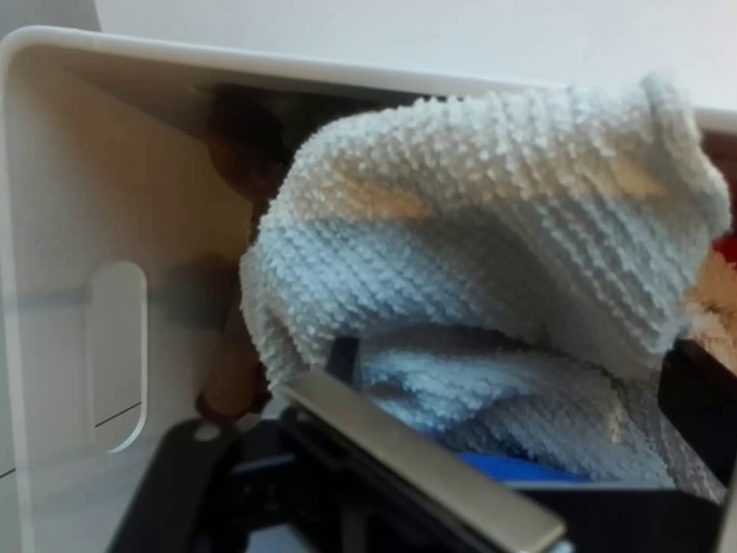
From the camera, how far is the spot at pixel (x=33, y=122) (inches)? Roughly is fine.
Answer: Somewhere near 9 in.
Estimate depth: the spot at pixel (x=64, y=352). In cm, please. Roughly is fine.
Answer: It's 27 cm away.
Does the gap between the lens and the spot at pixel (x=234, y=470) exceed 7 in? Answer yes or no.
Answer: No.
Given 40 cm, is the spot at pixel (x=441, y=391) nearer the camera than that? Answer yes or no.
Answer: Yes.
